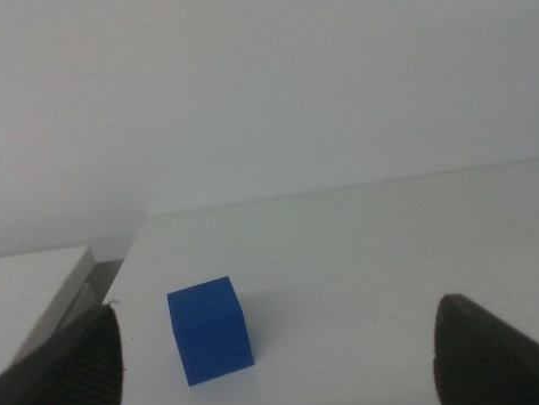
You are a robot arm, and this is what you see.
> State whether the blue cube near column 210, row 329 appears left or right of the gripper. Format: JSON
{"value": "left"}
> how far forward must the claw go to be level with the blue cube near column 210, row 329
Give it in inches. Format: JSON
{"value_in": 8.0}
